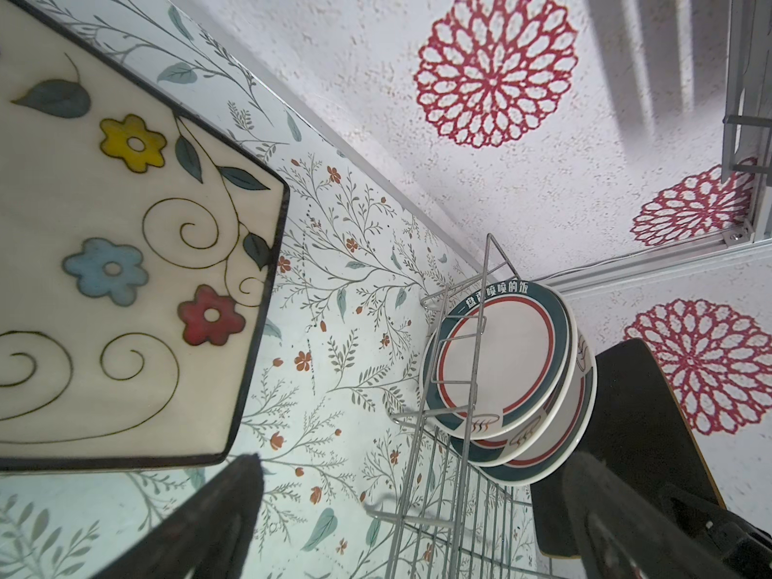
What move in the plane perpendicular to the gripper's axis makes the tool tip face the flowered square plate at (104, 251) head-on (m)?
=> left by 0.175, up by 0.021
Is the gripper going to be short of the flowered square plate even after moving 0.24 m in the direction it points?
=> nope
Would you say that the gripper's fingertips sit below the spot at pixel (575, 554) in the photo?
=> nope
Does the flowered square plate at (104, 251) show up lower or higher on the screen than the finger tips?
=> higher
